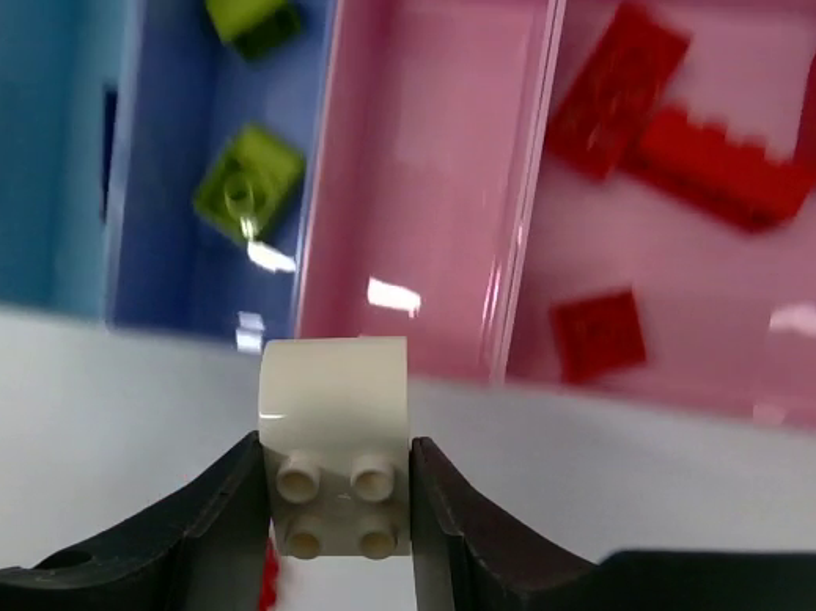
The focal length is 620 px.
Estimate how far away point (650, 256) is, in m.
0.268
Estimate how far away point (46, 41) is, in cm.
27.7
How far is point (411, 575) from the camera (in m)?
0.303
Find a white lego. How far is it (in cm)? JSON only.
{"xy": [332, 421], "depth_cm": 13.1}
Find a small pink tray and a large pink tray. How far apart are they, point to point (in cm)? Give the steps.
Small pink tray: pixel (422, 186), depth ≈ 28.0 cm
Large pink tray: pixel (791, 351), depth ≈ 26.3 cm
Difference in the image plane ≈ 17.5 cm
Depth difference = 28.0 - 26.3 = 1.7 cm
Straight-line distance = √(difference in the image plane² + depth difference²) = √(17.5² + 1.7²) = 17.6 cm
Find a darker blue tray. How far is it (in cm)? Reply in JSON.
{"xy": [170, 233], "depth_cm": 26.8}
